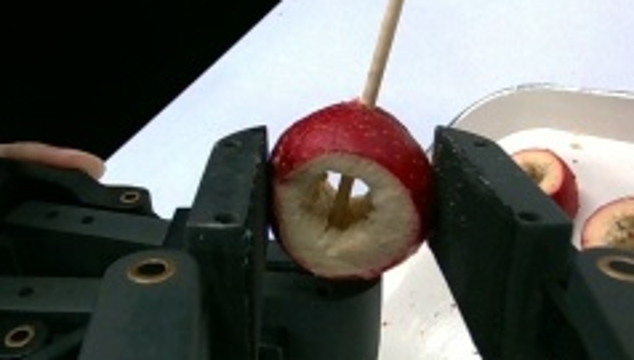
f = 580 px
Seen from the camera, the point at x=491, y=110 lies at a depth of 9.4 in.
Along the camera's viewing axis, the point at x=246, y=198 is 2.9 in out.
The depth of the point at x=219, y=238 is 2.7 in.
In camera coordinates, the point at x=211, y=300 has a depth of 2.8 in.
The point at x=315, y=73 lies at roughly 15.5 in from the camera.
